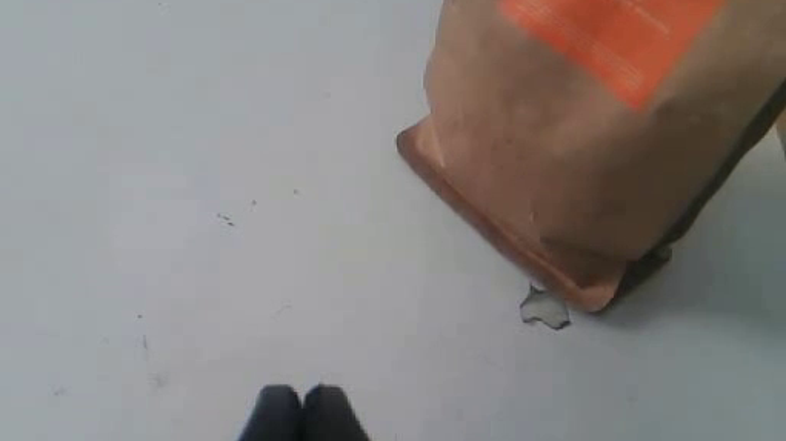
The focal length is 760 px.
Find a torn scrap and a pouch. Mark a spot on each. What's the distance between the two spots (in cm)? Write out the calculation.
Torn scrap: at (545, 308), depth ≈ 31.6 cm
Pouch: at (586, 103), depth ≈ 26.3 cm
Difference in the image plane ≈ 7.5 cm
Depth difference = 31.6 - 26.3 = 5.3 cm
Total distance = √(difference in the image plane² + depth difference²) = √(7.5² + 5.3²) = 9.2 cm
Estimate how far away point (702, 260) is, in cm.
34.2
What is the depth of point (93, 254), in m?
0.309
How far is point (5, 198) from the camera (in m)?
0.321
